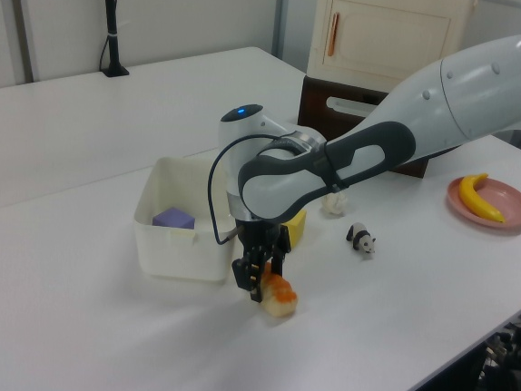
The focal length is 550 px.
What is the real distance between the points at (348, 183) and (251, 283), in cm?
32.5
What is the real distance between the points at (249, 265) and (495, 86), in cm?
52.2
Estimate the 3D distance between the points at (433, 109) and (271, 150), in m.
0.231
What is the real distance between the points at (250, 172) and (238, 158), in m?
0.098
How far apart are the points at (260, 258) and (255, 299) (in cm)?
8.1
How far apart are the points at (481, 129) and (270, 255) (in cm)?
45.4
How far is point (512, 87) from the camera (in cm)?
61.3
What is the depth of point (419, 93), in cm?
66.4
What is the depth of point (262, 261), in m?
0.955
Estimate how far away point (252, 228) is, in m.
0.912
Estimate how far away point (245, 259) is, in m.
0.933
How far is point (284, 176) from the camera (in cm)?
72.8
